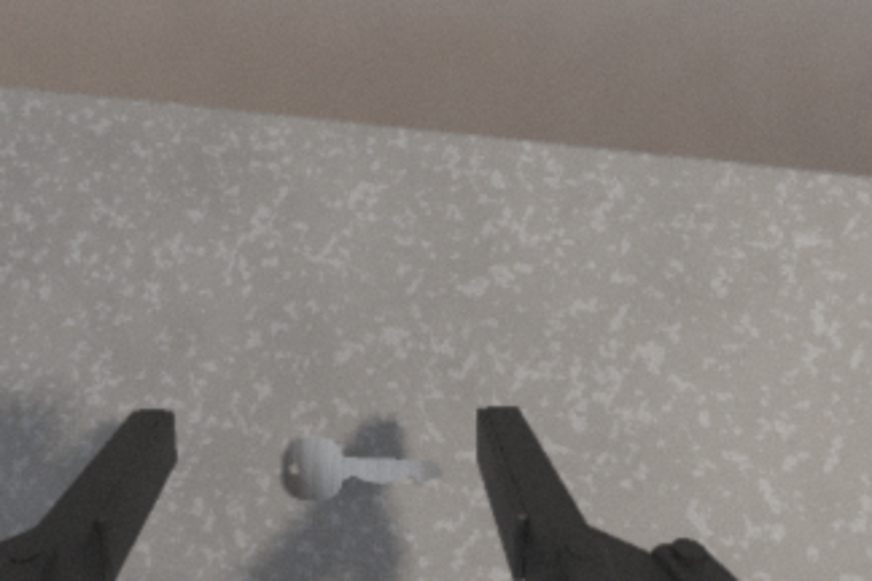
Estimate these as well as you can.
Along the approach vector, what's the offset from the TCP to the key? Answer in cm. Around 4.6 centimetres to go.
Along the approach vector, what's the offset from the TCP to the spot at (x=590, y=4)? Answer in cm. Around 11.8 centimetres to go.
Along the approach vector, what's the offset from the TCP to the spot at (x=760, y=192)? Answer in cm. Around 7.5 centimetres to go.
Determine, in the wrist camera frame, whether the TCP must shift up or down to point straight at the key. Go down.
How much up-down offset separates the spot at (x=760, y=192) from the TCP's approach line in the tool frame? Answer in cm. Should be 4.5 centimetres up.
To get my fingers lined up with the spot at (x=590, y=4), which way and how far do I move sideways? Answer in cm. 8.8 centimetres to the right.
